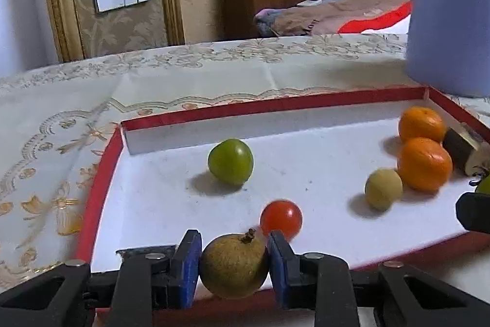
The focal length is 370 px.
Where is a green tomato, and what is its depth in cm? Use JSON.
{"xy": [230, 161], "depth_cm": 26.6}
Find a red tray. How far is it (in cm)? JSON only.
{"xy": [101, 178], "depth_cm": 24.9}
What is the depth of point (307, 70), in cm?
48.8
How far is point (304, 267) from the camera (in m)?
0.106
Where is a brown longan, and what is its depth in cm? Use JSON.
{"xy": [234, 267], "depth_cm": 12.8}
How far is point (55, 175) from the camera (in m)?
0.308
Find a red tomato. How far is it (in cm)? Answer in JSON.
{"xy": [281, 218], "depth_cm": 21.7}
